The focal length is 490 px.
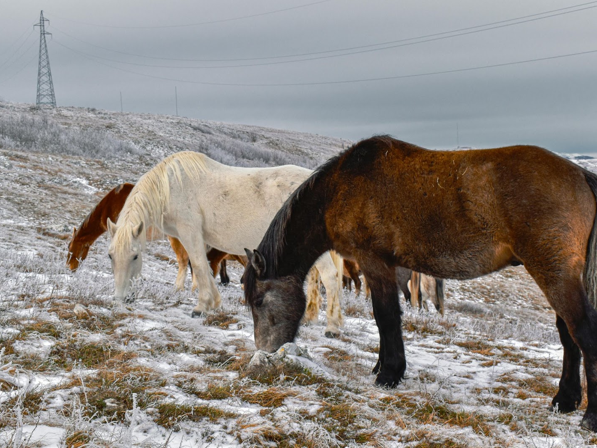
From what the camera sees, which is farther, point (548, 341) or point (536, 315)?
point (536, 315)

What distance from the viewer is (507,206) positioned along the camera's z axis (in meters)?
3.93

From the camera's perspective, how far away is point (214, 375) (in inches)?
156

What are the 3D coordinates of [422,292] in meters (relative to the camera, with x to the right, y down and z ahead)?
(3.17, 1.76, 12.42)

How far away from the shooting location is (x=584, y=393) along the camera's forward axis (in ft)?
14.0

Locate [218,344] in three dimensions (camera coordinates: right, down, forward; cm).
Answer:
(-86, 130, 522)

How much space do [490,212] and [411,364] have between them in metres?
2.12

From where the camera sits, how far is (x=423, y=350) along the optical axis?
607cm

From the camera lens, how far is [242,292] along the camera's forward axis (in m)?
9.97

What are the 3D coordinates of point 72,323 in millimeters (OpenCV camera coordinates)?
(-2337, 1032, 5039)

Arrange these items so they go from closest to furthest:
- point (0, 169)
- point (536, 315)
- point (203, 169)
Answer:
point (203, 169)
point (536, 315)
point (0, 169)

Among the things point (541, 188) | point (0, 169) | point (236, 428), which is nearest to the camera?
point (236, 428)

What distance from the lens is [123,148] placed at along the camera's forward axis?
27298 mm

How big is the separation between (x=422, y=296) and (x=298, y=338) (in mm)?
7010

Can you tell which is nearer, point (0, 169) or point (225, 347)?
point (225, 347)

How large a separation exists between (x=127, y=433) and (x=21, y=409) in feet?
2.46

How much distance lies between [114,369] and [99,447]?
136cm

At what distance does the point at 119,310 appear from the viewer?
5944mm

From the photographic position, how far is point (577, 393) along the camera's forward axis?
406 centimetres

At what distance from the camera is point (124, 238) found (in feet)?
22.6

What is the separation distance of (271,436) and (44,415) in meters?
1.33

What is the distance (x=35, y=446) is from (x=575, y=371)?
159 inches

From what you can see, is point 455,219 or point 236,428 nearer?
point 236,428
